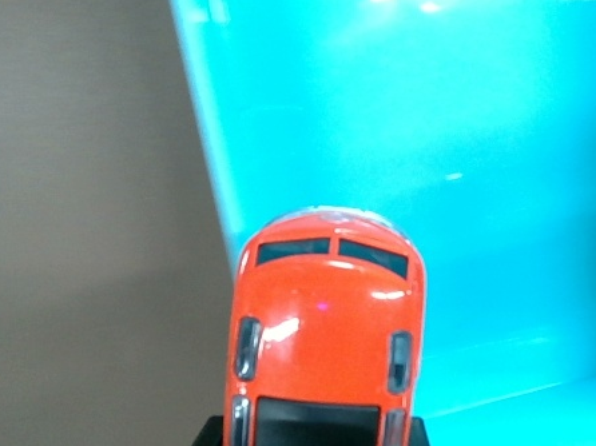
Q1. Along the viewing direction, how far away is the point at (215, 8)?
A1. That's 266 millimeters.

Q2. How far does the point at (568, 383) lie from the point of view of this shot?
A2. Roughly 323 millimeters.

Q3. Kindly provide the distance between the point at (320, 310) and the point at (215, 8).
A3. My estimate is 203 millimeters.

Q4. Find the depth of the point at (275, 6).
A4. Close to 267 millimeters.

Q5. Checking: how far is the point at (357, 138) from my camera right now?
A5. I'd estimate 284 millimeters.

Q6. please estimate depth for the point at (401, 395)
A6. 113 millimeters from the camera.

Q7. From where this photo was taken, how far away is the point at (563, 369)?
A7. I'd say 321 millimeters.

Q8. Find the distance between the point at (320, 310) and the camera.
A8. It's 111 millimeters away.

